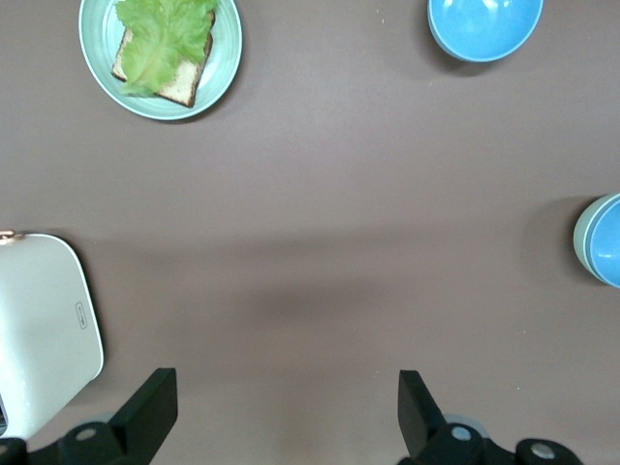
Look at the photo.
What's the camera depth reading for the point at <580, 206>?
A. 79.4 cm
B. 175.7 cm
C. 118.1 cm
D. 53.4 cm
Answer: D
What's the distance from my viewpoint to the point at <386, 318>?
A. 81.1 cm
B. 56.4 cm
Answer: B
distance camera the point at <529, 379>
A. 116.4 cm
B. 59.1 cm
Answer: B
How far into the scene is the point at <225, 237>, counting from the camera?
A. 53.5 cm
B. 92.4 cm
Answer: A
Distance from the point at <529, 379> to the point at <485, 398>?
A. 7.5 cm
B. 3.9 cm
Answer: A
Quick one: depth of the point at <8, 175>?
A. 26.2 cm
B. 51.3 cm
Answer: B
